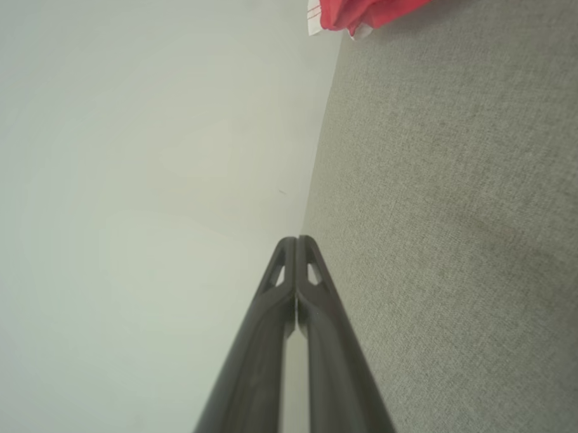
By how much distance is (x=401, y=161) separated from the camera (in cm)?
21.0

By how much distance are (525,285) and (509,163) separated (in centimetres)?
5.4

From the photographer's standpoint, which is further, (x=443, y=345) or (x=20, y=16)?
(x=20, y=16)

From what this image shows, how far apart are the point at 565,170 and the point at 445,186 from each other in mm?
61

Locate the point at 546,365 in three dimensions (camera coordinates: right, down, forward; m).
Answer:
(0.098, 0.057, 0.112)

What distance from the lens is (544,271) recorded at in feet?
0.381

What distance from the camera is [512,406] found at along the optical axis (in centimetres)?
12.2

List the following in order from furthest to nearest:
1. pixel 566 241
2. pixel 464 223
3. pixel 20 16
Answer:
1. pixel 20 16
2. pixel 464 223
3. pixel 566 241

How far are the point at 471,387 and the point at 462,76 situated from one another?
0.525ft

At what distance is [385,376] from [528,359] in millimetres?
99

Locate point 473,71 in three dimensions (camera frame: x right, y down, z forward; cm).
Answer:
(9.7, -7.7, 15.8)

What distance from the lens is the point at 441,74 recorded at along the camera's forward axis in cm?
17.9

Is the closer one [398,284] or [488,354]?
[488,354]

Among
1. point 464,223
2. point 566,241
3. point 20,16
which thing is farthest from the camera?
point 20,16

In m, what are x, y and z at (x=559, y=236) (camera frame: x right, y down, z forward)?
(0.104, 0.008, 0.112)

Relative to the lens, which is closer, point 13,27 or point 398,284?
point 398,284

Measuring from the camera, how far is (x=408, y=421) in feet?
0.575

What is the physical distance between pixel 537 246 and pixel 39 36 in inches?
23.66

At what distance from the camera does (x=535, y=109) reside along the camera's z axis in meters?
0.125

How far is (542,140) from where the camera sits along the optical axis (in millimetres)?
121

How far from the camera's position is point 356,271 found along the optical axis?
0.252 metres

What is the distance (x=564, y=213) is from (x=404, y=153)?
4.31 inches

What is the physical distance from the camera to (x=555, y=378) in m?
0.108
